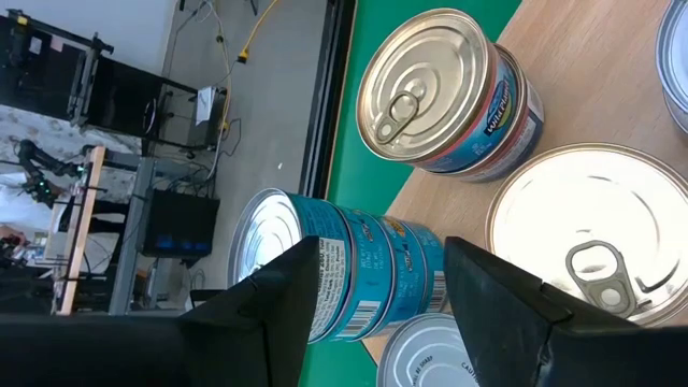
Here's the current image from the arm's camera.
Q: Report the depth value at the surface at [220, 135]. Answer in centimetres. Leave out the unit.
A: 259
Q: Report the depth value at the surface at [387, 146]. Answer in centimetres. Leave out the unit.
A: 19
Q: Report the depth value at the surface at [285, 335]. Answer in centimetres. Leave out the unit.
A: 7
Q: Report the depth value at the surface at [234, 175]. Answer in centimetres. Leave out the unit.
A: 236
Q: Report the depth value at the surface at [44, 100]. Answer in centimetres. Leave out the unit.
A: 206
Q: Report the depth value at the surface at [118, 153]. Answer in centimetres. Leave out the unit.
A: 228
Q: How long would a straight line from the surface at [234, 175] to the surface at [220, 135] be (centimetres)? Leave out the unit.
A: 42
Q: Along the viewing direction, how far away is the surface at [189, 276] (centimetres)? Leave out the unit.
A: 265
